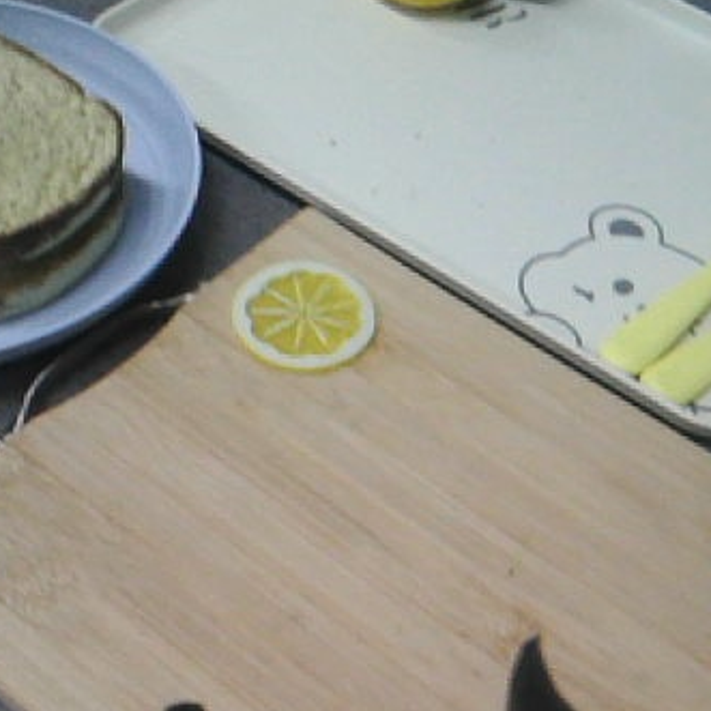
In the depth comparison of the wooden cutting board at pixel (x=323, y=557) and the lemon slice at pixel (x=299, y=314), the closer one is the wooden cutting board.
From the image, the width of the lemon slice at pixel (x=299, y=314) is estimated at 5.7 centimetres.
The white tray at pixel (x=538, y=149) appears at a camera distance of 52.3 centimetres.
